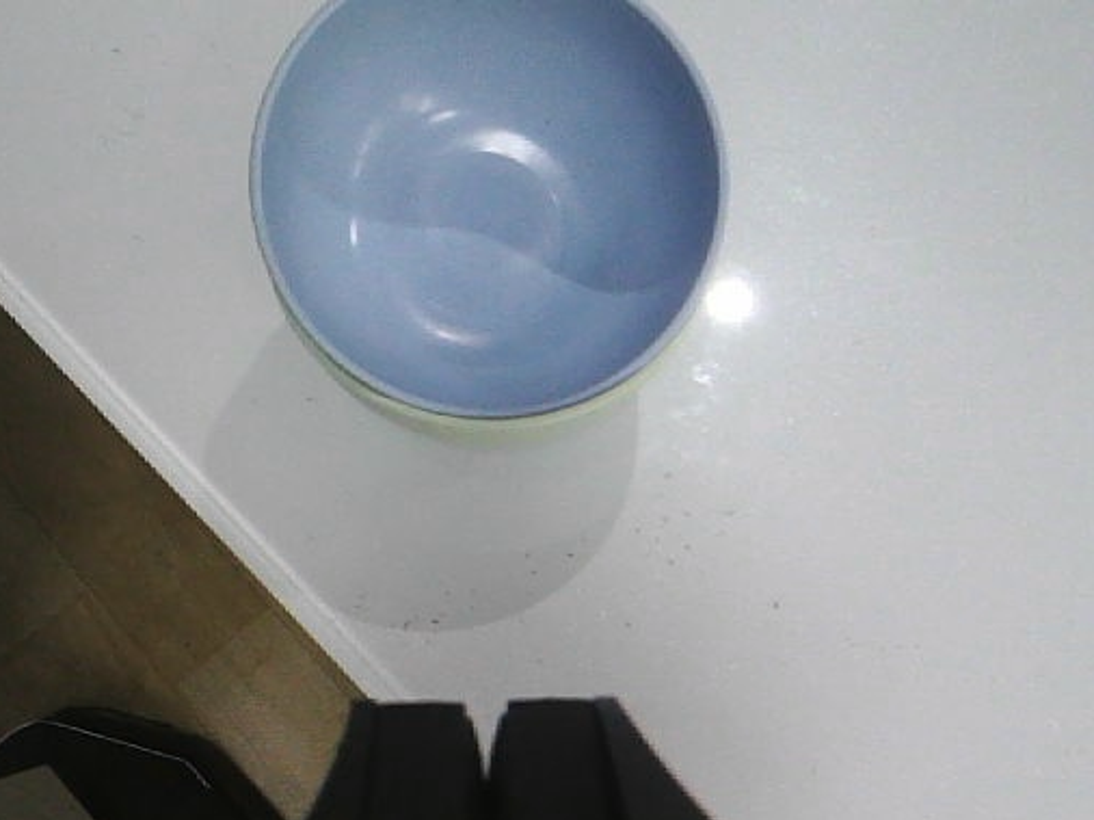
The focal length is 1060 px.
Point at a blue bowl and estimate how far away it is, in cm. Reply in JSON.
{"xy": [485, 174], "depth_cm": 35.7}
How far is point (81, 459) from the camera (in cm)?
113.1
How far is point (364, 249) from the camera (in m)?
0.348
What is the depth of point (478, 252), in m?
0.356
